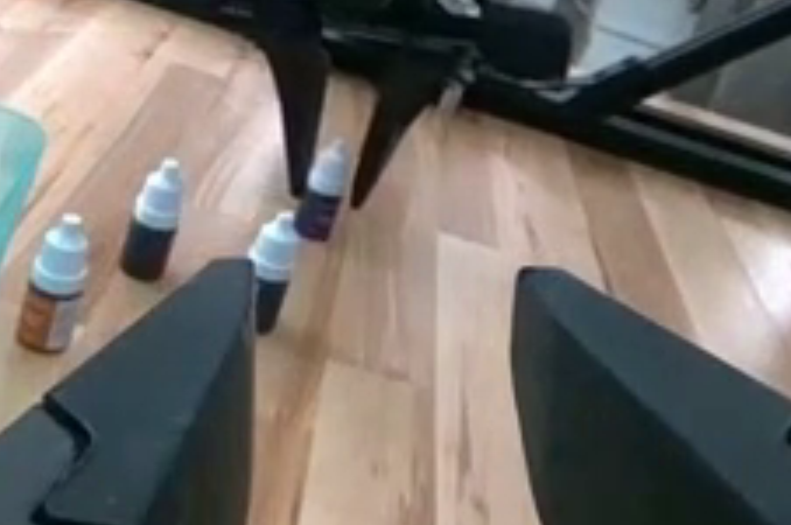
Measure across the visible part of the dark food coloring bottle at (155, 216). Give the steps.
True size ≈ 4.9 cm
Edges: (138, 279), (171, 158)
Size in pixels = √((171 - 138)² + (279 - 158)²) = 125 px
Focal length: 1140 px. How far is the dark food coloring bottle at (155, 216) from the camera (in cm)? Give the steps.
Depth = focal length × true size / size in pixels = 1140 × 4.9 / 125 = 44.7 cm
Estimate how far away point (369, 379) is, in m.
0.426
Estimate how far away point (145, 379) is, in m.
0.079
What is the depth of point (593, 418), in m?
0.085
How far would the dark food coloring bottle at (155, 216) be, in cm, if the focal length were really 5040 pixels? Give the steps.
Depth = focal length × true size / size in pixels = 5040 × 4.9 / 125 = 197.6 cm
